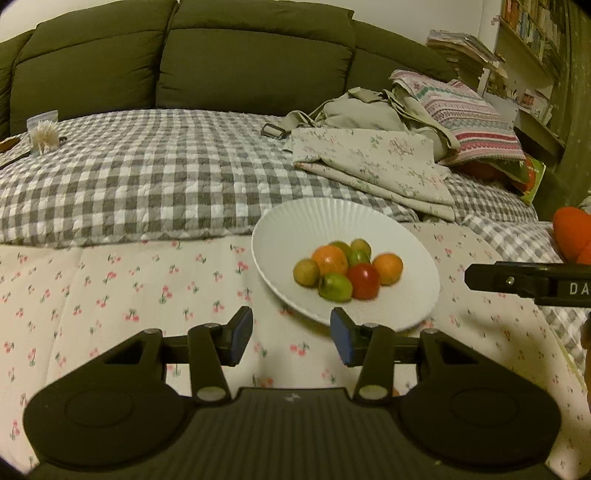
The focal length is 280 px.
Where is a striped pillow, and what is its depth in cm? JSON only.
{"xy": [465, 114], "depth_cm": 53.0}
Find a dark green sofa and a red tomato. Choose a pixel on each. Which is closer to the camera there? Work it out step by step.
Dark green sofa: pixel (221, 62), depth ≈ 63.0 cm
Red tomato: pixel (364, 281), depth ≈ 26.4 cm
Depths: 26.4 < 63.0
Closer to the camera: red tomato
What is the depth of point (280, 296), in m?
0.225
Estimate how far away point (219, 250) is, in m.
0.308
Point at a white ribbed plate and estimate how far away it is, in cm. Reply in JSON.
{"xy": [314, 221], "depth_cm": 35.1}
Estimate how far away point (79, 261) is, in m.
0.255
